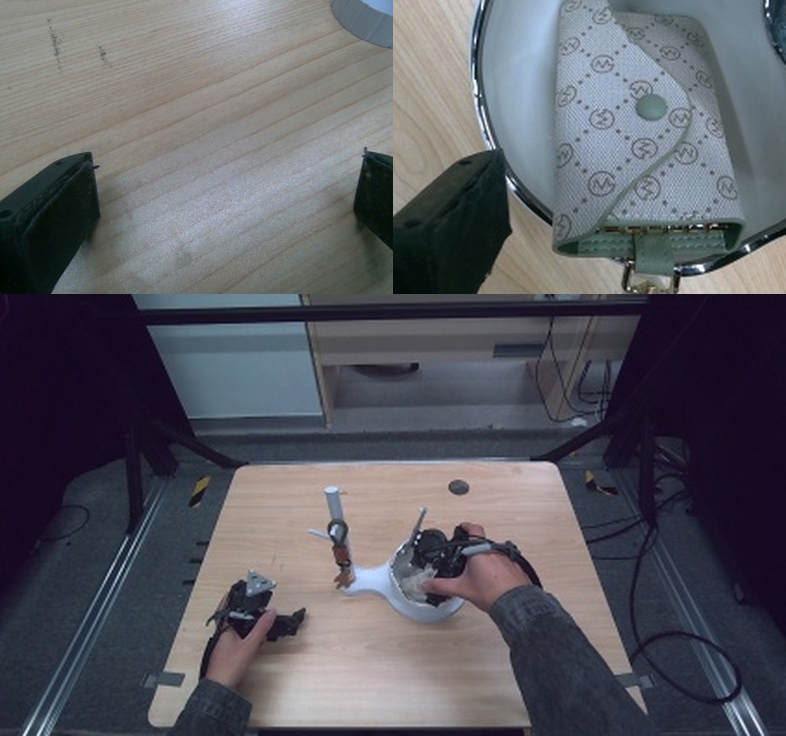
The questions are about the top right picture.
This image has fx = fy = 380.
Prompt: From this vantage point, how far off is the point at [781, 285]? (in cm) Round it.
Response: 23 cm

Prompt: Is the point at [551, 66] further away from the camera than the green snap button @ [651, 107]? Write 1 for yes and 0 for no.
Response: 1

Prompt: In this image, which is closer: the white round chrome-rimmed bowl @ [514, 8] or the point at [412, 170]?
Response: the white round chrome-rimmed bowl @ [514, 8]

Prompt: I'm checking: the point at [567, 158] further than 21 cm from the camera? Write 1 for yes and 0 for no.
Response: 0

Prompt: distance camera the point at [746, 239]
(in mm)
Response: 128 mm

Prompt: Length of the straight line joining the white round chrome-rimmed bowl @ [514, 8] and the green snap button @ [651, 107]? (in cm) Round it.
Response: 6 cm

